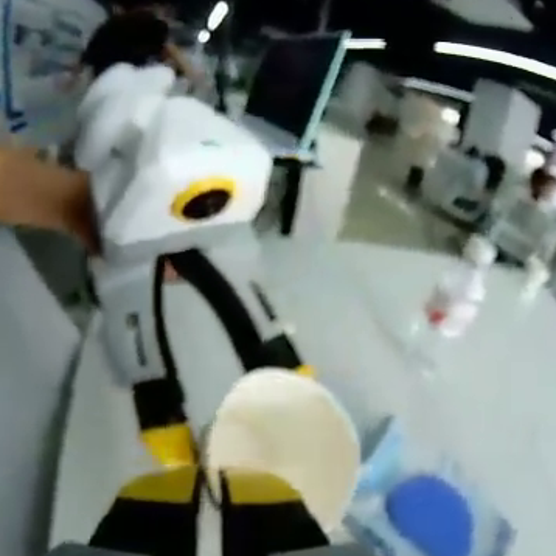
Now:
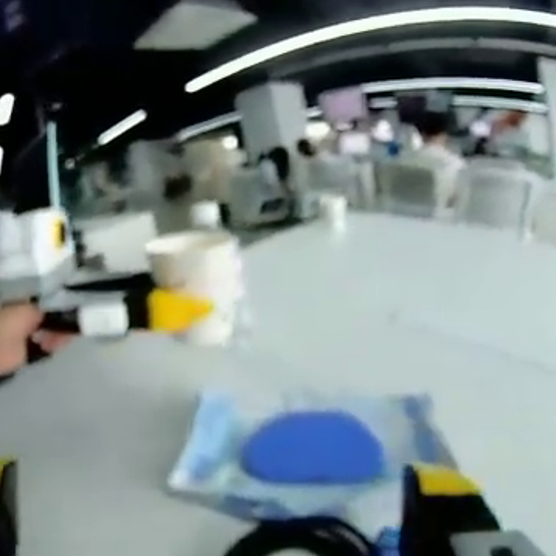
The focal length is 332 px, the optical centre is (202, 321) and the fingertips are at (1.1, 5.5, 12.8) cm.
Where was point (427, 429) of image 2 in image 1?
out of view
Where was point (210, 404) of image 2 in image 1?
[392, 432]
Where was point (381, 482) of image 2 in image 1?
out of view
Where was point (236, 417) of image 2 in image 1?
[400, 456]
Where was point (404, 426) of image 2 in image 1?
[489, 543]
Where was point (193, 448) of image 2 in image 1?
[366, 468]
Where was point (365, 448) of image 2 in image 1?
[462, 544]
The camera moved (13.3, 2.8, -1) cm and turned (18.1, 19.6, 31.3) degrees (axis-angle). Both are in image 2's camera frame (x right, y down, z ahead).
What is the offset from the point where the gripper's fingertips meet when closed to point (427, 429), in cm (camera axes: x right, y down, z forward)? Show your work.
Match in image 1: out of view, so can't triangulate
Estimated depth: about 20.2 cm
Right of the camera: about 17.3 cm
Down from the camera: about 8.3 cm
Offset = (right, down, depth) - fingertips = (17.3, 8.3, 20.2) - (1.1, 5.5, 12.8) = (16.2, 2.8, 7.4) cm
Would the fingertips close on that exact spot? no
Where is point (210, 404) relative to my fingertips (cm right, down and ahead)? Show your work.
Match in image 1: (392, 432)
Lens distortion: too large to triangulate
Estimated depth: about 29.2 cm
Right of the camera = (x - centre x) * depth / focal length = (210 - 202) * 29.2 / 332 = 0.7 cm
Down from the camera = (y - centre y) * depth / focal length = (404 - 321) * 29.2 / 332 = 7.3 cm
Offset = (right, down, depth) - fingertips = (0.7, 7.3, 29.2) - (1.1, 5.5, 12.8) = (-0.4, 1.8, 16.4) cm
Would the fingertips close on that exact spot? no
